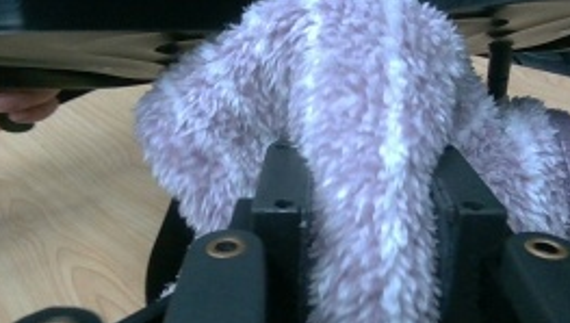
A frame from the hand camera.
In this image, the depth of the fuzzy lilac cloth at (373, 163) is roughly 87mm.
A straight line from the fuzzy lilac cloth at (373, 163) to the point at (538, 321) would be 39mm long.
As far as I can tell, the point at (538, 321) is 56mm from the camera.
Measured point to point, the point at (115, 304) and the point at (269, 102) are 257mm apart.
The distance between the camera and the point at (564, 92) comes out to 459mm.
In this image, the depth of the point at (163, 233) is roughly 340mm.
